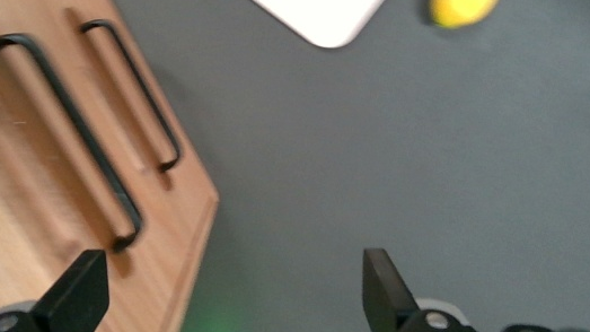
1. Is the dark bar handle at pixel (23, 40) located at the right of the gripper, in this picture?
No
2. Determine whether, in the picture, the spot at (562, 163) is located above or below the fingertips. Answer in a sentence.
The spot at (562, 163) appears above the fingertips in the picture.
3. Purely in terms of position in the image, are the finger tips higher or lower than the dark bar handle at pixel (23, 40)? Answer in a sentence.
In the image, the finger tips appear lower than the dark bar handle at pixel (23, 40).
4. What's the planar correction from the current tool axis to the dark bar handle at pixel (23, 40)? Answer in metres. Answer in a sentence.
The in-plane displacement from the gripper axis to the dark bar handle at pixel (23, 40) amounts to 0.142 metres left and 0.080 metres up.
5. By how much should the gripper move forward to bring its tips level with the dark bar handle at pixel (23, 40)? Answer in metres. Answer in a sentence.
In the pointing direction, the distance still to close between the jaws and the dark bar handle at pixel (23, 40) is 0.133 metres.
